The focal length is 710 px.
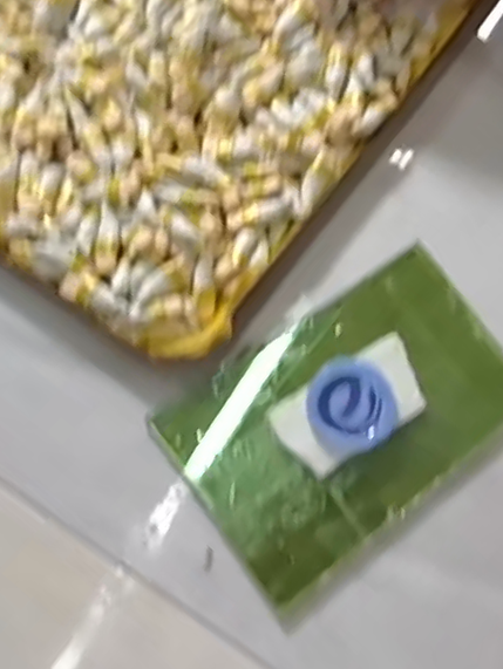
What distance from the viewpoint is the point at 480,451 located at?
21.6 cm

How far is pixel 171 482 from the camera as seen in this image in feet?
0.722

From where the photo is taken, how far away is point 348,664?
20.4 centimetres

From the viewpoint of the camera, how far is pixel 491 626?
0.205m

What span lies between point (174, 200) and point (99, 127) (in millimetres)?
37

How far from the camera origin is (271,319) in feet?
0.768

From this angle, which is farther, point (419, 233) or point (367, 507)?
point (419, 233)

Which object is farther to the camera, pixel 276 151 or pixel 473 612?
pixel 276 151

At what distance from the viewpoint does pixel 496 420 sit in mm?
218

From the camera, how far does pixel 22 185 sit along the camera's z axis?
0.237 meters

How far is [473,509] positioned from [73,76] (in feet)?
0.622

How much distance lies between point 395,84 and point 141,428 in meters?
0.144

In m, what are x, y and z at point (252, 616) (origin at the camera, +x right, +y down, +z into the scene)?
(0.001, 0.080, 0.208)

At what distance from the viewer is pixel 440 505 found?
8.36 inches

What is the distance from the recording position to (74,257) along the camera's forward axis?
0.748 ft

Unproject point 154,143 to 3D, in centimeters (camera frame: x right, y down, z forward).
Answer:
(-3.2, -6.3, 23.2)

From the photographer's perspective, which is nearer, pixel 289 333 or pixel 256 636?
pixel 256 636

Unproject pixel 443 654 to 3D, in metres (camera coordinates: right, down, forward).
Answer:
(0.055, 0.090, 0.204)

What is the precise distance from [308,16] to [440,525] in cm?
17.5

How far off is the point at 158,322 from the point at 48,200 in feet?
0.180

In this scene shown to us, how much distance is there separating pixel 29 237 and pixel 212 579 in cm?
11.9
